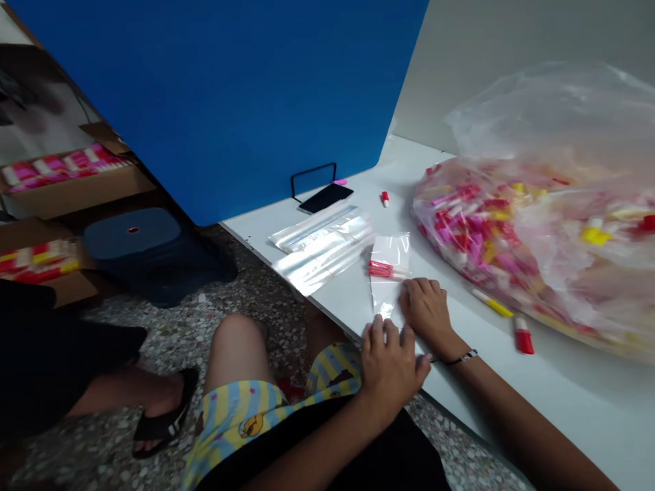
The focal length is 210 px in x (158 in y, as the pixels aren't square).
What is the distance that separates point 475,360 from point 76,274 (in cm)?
121.4

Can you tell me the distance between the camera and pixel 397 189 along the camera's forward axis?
0.639 metres

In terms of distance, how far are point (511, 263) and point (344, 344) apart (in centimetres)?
41.0

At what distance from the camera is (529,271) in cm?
32.9

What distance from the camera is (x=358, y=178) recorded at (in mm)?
662

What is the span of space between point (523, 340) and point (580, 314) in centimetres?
10.1

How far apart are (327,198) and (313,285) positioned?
0.320 metres

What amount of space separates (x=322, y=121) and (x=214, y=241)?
3.367 ft

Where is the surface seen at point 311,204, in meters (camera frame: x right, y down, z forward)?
(-0.041, -0.140, 0.556)

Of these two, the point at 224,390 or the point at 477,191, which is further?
the point at 477,191

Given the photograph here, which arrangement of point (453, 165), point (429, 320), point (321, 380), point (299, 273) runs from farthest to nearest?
point (453, 165) → point (321, 380) → point (299, 273) → point (429, 320)

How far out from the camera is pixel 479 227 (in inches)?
15.01

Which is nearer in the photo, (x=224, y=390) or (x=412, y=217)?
(x=224, y=390)

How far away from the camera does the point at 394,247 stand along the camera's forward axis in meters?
0.435

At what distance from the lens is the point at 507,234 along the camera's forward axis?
1.129 ft

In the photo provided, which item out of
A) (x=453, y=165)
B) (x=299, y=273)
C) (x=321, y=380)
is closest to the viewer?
(x=299, y=273)

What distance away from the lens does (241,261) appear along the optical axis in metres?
1.150

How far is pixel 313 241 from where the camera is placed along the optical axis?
1.463 feet

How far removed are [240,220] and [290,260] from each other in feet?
0.684

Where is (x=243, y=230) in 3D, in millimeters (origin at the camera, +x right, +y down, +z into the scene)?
(-191, -45, 489)

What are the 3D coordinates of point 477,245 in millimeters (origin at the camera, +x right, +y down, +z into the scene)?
(269, 1, 381)

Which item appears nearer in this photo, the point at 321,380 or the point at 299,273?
the point at 299,273

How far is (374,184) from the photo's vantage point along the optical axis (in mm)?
644
